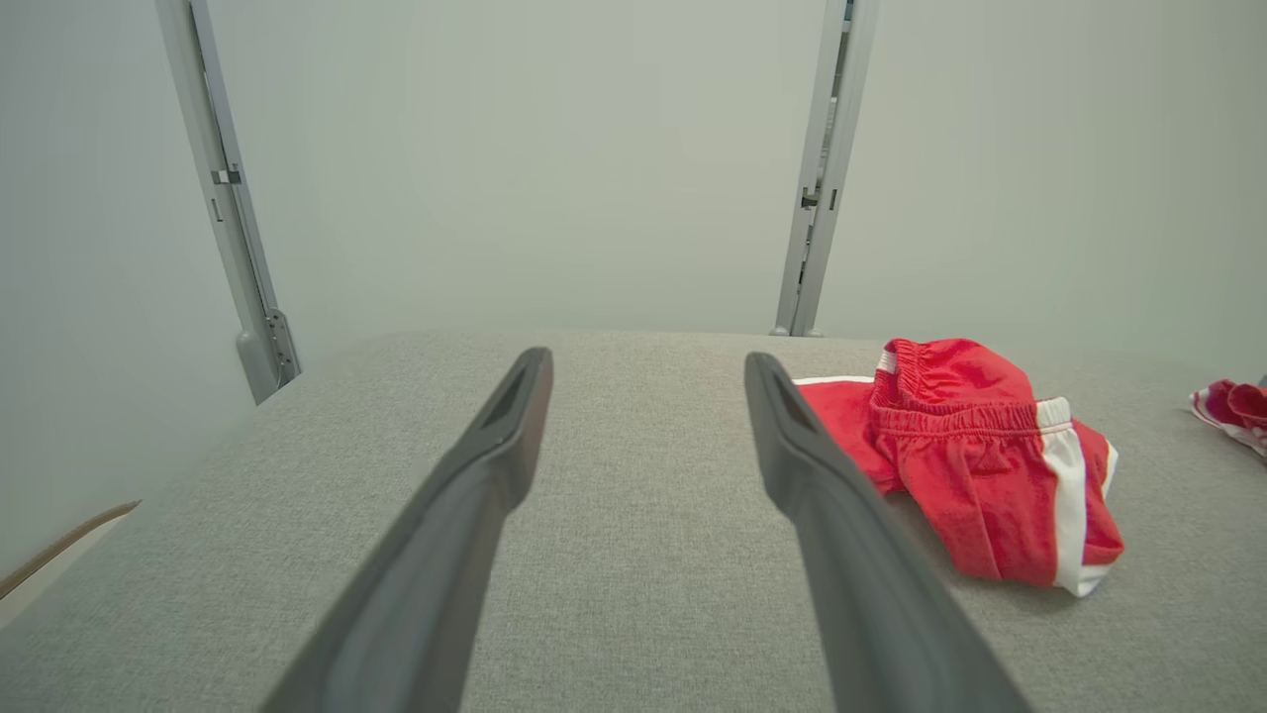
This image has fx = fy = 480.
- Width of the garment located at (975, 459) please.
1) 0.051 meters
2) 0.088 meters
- 2) 0.088 meters
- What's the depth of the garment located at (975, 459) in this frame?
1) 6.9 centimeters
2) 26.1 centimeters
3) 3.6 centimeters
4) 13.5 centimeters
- 2) 26.1 centimeters
